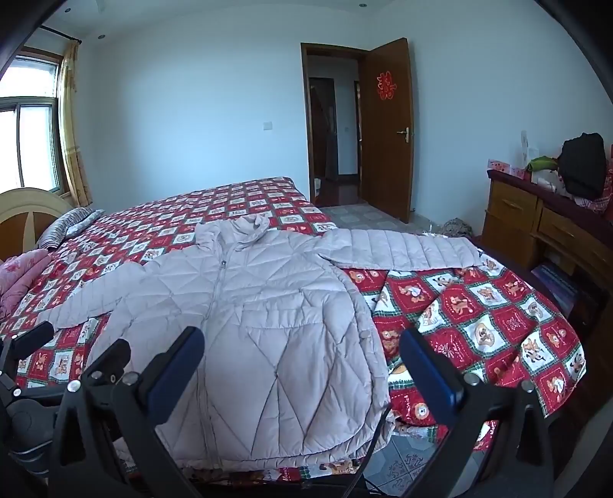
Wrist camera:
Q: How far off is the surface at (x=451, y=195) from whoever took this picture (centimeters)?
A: 166.3
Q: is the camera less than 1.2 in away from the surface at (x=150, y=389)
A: no
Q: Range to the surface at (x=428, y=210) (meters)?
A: 2.005
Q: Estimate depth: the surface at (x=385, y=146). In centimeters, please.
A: 222.8
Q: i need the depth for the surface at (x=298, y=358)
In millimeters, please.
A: 267
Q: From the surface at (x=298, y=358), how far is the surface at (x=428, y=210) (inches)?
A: 87.6
